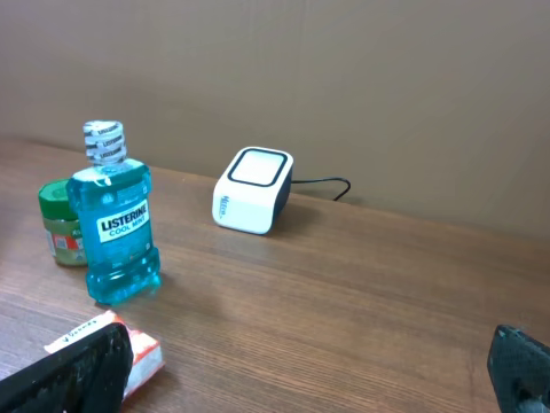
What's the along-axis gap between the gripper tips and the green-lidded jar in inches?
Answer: 10.6 inches
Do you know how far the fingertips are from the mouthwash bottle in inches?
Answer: 11.5 inches
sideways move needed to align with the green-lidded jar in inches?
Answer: 10.4 inches left
